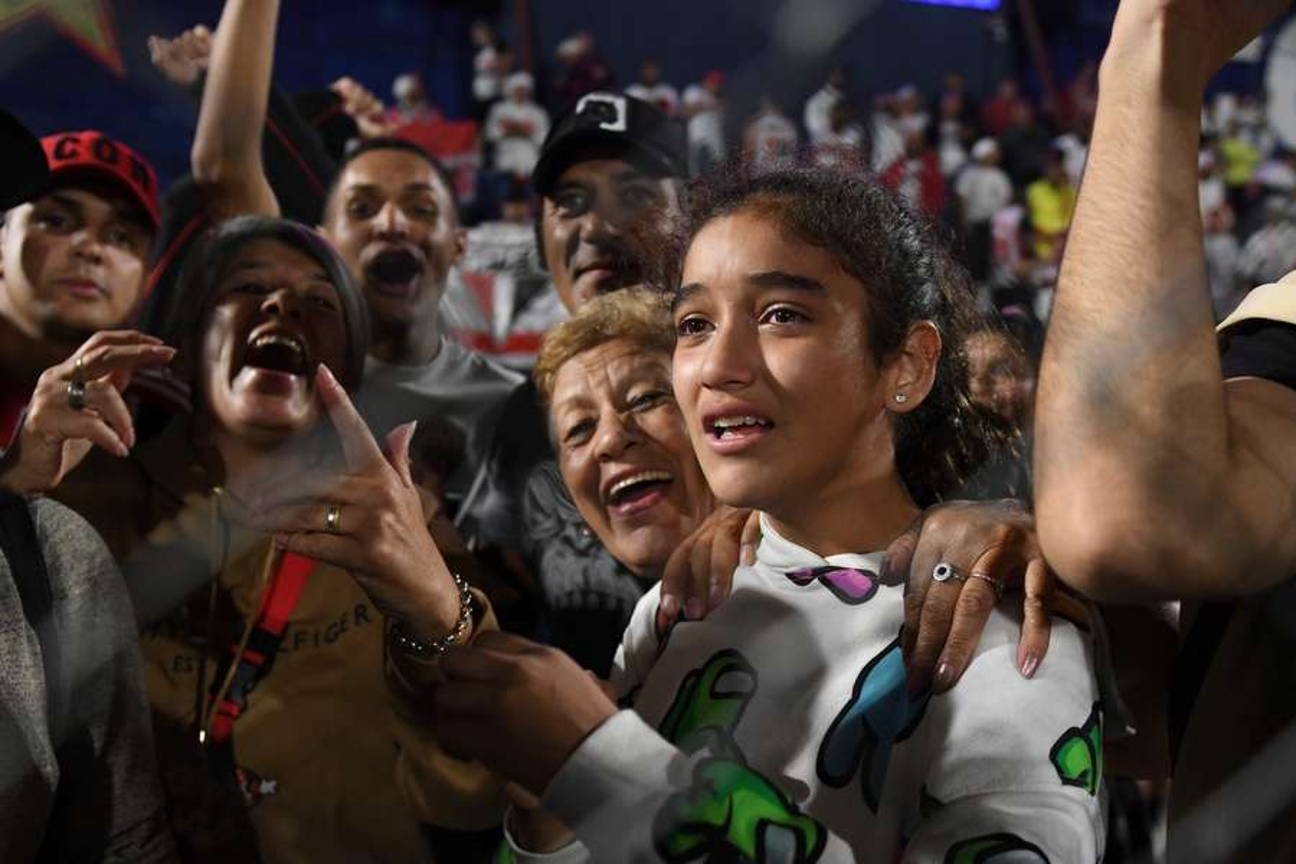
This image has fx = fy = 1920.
the beaded bracelet grip opening (metres): 0.07
farther one between the man wearing black baseball cap at (588, 261) and the beaded bracelet: man wearing black baseball cap
the black cap brim at (599, 150) maximum length (metres): 0.18
